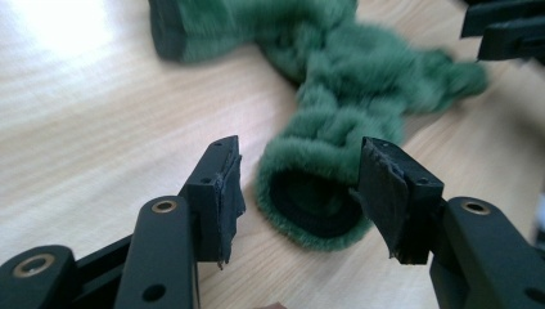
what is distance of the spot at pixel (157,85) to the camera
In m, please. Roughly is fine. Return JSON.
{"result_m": 0.14}
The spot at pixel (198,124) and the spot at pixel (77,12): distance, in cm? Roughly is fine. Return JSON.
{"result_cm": 9}
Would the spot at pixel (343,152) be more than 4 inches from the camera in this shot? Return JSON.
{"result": true}
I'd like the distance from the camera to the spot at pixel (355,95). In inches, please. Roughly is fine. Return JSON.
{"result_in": 6}
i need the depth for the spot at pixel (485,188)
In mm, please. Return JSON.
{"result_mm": 197}
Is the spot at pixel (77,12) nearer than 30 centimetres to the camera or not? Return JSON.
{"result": true}
